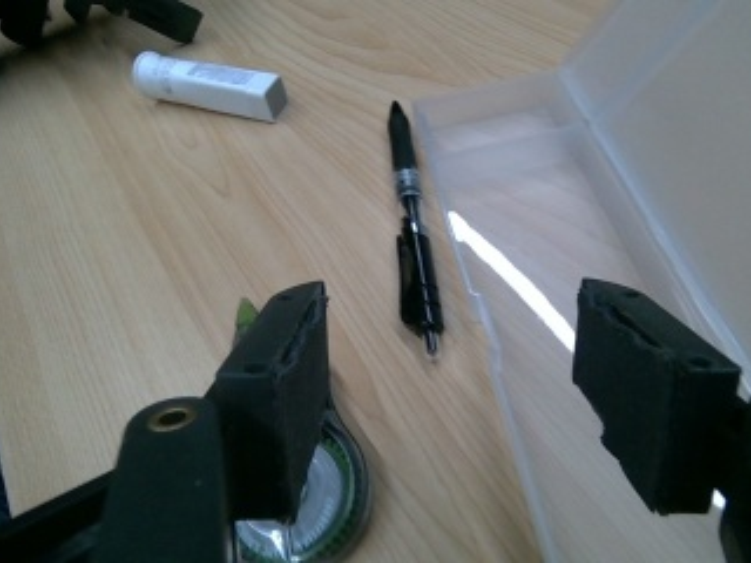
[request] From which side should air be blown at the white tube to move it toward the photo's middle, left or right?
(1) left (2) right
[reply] 1
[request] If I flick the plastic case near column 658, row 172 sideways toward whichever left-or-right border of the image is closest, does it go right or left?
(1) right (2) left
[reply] 1
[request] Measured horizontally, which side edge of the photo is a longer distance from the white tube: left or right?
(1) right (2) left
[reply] 1
